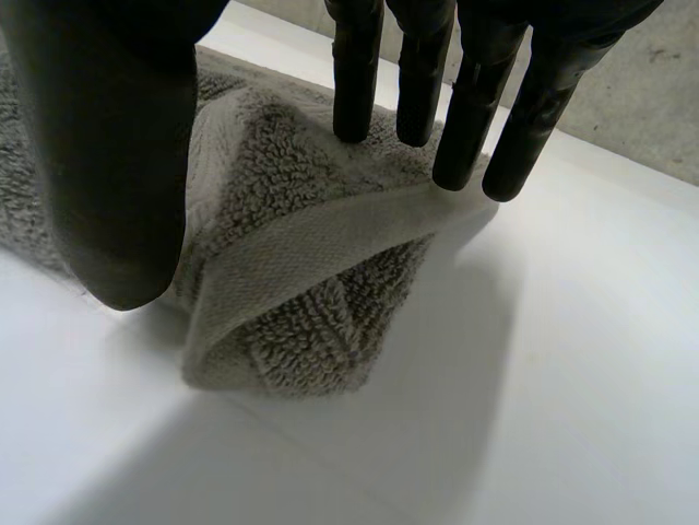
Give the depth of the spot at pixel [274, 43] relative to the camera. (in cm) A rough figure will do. 50 centimetres
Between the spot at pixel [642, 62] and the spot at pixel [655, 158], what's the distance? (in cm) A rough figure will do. 11 centimetres
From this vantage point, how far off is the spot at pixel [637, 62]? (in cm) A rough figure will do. 47 centimetres
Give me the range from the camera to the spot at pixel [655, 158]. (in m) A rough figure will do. 0.50 metres
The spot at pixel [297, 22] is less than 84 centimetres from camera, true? yes
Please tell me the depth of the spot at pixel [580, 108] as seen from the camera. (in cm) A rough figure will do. 51 centimetres
